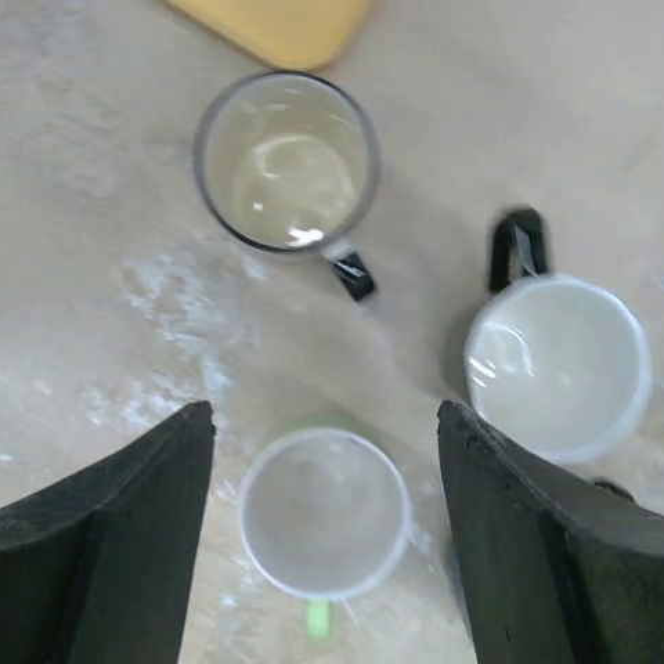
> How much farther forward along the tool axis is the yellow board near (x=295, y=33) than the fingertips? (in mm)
314mm.
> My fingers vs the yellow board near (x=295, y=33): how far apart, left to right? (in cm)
1.9cm to the left.
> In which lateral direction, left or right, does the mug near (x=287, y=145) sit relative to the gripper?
Left.
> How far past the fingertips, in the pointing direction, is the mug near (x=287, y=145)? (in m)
0.266m.
